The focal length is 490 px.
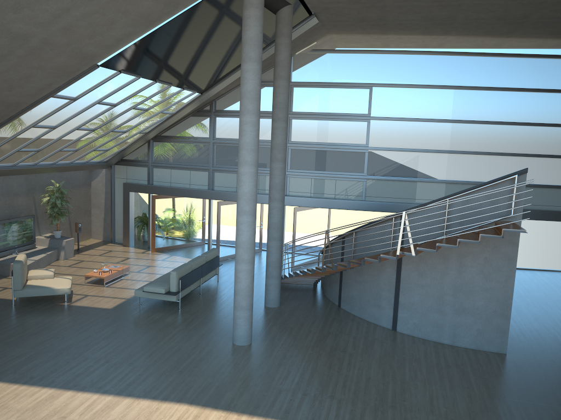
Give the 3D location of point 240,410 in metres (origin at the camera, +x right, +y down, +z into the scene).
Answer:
(-0.58, 2.94, 7.10)

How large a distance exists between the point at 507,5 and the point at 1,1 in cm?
986

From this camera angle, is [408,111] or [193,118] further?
[193,118]

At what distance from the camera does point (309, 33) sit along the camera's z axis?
44.1 feet

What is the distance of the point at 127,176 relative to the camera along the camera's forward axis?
17323 mm

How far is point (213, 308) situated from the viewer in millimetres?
11384

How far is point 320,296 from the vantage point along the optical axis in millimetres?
12586

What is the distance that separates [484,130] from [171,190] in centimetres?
995

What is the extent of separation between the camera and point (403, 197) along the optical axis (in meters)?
14.7

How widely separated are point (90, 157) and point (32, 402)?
32.0 ft

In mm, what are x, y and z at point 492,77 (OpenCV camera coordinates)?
(6128, -3845, 14060)

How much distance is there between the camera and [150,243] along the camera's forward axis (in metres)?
17.1

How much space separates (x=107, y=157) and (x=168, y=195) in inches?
95.0

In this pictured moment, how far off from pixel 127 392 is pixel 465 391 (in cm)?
541

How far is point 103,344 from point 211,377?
8.05 ft

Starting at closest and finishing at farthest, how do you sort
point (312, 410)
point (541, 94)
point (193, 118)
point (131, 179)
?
point (312, 410), point (541, 94), point (193, 118), point (131, 179)

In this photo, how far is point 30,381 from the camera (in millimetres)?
7680

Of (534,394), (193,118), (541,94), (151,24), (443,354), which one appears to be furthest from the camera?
(193,118)

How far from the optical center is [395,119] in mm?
14367

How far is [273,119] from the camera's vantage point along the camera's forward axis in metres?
11.1

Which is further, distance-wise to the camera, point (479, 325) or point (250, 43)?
point (479, 325)

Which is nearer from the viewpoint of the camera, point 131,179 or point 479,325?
point 479,325

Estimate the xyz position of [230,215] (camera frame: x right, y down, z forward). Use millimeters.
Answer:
(-1644, 189, 15930)
